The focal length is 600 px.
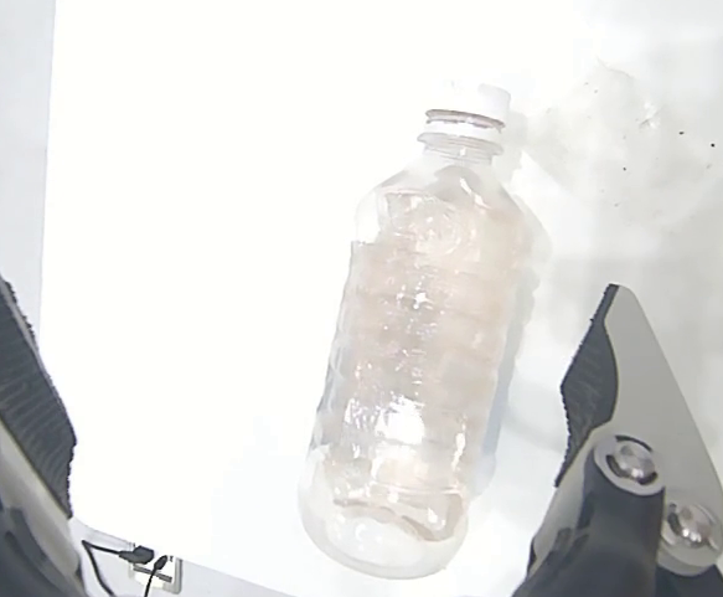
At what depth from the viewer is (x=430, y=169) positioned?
22.1 cm

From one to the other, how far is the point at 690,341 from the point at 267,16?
0.755 feet

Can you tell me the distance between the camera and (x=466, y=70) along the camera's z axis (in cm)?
25.1

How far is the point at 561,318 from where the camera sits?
25.3 centimetres

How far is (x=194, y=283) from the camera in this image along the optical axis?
29.7 centimetres

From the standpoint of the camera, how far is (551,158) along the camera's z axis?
247 millimetres

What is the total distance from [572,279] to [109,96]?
0.246 m

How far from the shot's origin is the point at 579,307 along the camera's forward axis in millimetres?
250

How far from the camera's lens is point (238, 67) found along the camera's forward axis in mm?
278

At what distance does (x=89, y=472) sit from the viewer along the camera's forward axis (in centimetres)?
32.8

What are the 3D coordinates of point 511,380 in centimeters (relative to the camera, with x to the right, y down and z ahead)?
(6.3, 3.4, 26.1)

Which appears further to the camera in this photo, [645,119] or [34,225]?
[34,225]

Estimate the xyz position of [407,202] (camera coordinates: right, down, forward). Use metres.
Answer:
(0.016, -0.034, 0.214)

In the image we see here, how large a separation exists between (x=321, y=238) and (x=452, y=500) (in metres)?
0.125

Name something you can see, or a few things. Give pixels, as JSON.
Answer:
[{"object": "clear plastic bottle", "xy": [414, 372]}]

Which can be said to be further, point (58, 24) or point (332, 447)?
point (58, 24)

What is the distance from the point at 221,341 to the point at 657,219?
20.1cm
